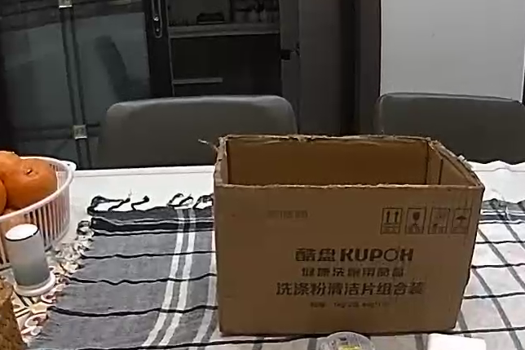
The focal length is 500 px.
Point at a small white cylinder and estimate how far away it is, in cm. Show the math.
Location: (25, 247)
Opposite edges: (19, 223), (36, 294)
Size in the image = sqrt((36 - 19)**2 + (294 - 223)**2) = 73 px
Actual size ~ 8.3 cm
Depth = focal length * actual size / size in the image = 500 * 8.3 / 73 = 56.8 cm
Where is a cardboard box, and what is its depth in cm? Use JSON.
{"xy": [351, 232], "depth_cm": 39.3}
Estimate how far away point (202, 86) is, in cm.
360.0
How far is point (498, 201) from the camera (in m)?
0.677
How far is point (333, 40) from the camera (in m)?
1.743
